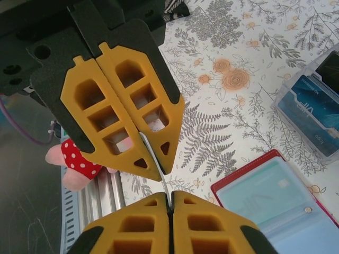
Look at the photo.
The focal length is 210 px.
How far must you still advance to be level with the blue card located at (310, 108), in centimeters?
17
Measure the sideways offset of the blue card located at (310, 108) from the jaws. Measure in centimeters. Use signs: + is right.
17
